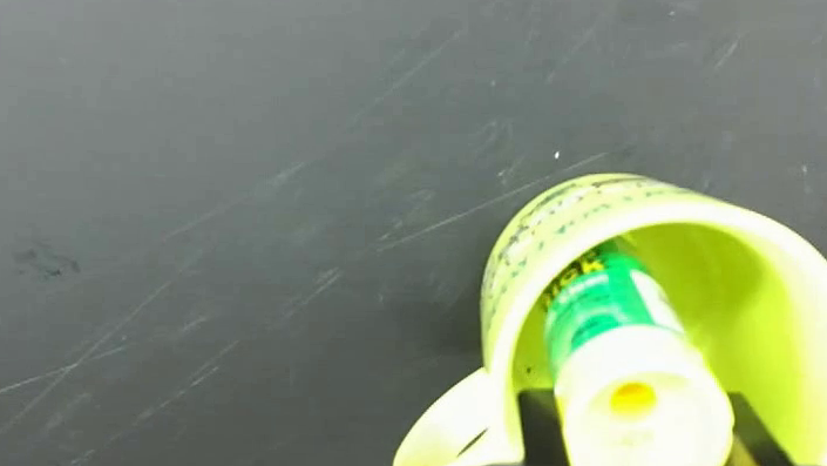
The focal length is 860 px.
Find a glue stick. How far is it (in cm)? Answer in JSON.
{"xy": [646, 412], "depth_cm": 16.4}
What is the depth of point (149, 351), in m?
0.29
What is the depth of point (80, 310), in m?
0.28
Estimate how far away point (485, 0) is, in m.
0.26
